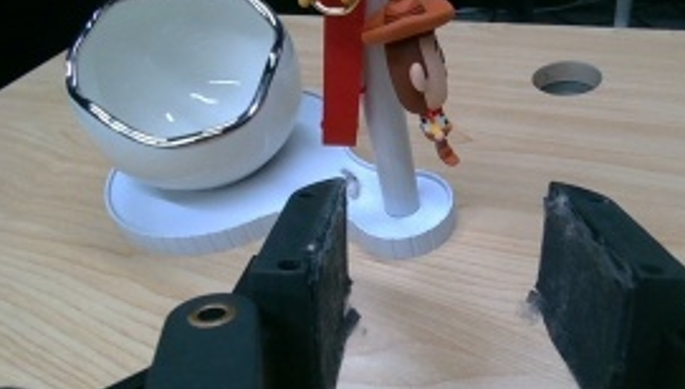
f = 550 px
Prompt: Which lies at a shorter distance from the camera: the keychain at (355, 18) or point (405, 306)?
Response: The keychain at (355, 18) is closest.

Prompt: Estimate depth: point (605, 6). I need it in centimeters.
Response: Close to 174.2 cm.

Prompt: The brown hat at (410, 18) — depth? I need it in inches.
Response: About 7.8 in.

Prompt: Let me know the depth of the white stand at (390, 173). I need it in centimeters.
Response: I'd say 28.2 cm.

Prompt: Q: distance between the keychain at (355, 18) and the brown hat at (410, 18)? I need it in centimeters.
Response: ~2.4 cm

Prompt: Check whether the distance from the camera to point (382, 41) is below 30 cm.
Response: yes

